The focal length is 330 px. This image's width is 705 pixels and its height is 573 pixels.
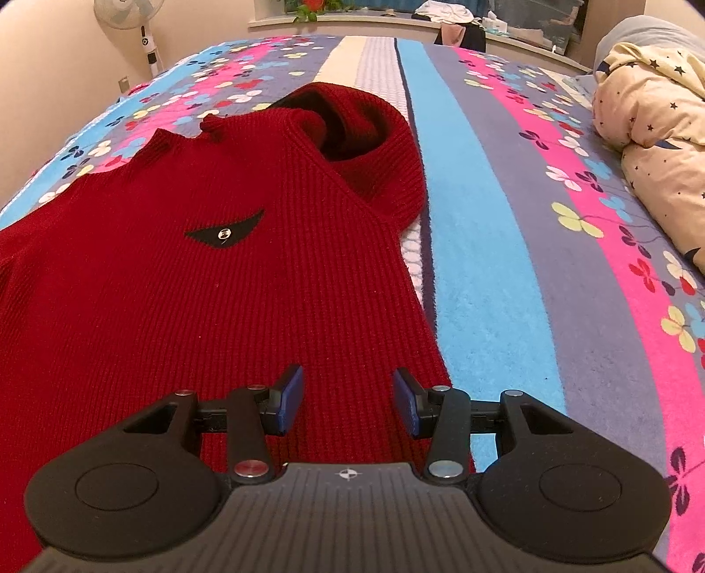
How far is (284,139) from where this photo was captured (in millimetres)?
275

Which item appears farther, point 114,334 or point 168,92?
point 168,92

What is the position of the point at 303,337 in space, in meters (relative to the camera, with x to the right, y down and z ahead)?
(-0.029, 0.027, 0.211)

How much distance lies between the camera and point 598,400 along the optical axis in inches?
7.61

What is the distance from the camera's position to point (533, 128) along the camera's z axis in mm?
521

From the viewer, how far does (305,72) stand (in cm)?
64.9

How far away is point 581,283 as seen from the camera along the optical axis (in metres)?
0.268

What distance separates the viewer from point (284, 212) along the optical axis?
0.835 feet

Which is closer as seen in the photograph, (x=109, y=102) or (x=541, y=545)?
(x=541, y=545)

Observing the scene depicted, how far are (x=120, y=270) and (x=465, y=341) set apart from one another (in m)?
0.299

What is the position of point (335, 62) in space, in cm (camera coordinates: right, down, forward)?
(-3.3, -60.8, 70.8)

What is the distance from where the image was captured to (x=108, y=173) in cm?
34.7

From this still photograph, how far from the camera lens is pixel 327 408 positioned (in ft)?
0.604

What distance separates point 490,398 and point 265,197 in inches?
9.63

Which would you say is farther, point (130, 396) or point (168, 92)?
point (168, 92)

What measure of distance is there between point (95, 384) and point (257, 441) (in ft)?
0.665

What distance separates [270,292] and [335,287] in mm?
47

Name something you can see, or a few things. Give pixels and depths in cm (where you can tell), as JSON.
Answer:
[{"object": "sweater", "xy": [185, 282], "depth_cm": 24.2}, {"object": "striped floral bedspread", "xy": [506, 246], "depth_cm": 29.2}, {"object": "rolled quilt", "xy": [651, 128]}]
